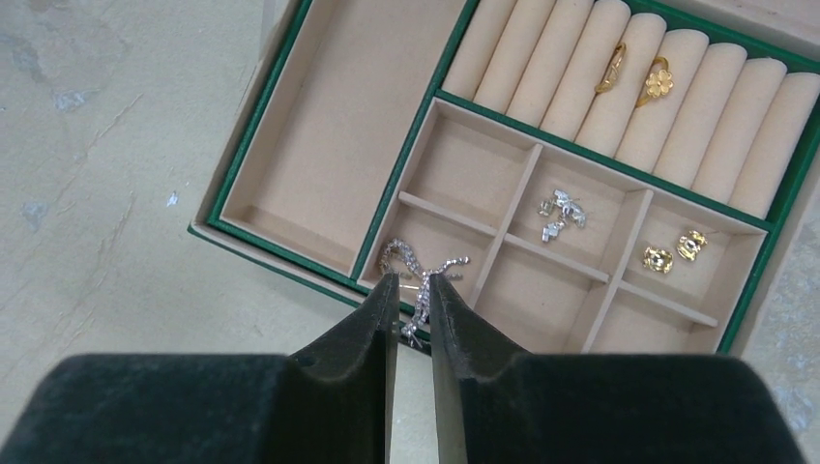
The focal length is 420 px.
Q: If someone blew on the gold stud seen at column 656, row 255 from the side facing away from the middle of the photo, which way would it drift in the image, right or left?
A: left
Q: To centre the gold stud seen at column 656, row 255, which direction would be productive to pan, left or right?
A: right
